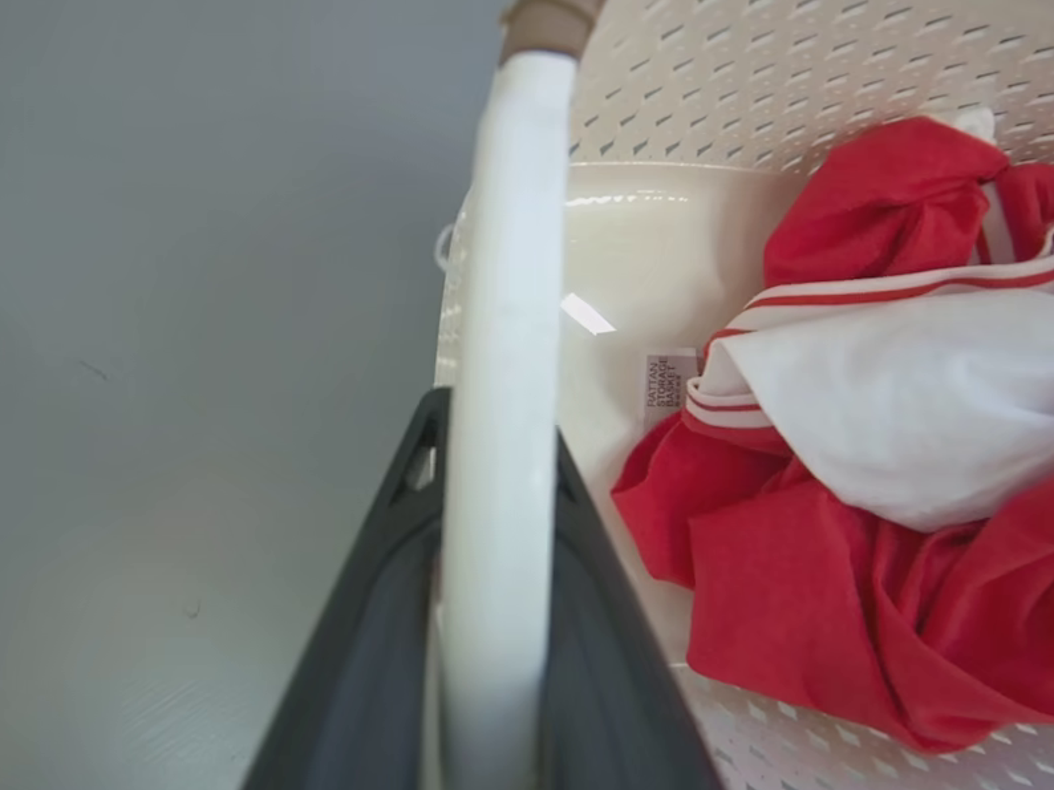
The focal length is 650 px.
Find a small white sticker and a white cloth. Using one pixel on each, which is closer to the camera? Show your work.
Small white sticker: at (671, 364), depth ≈ 23.5 cm
White cloth: at (931, 395), depth ≈ 17.5 cm
Depths: 17.5 < 23.5
Closer: white cloth
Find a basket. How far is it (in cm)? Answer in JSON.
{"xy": [795, 29], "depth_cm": 16.6}
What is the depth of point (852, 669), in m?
0.188
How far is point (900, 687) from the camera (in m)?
0.181
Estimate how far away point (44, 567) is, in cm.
31.0
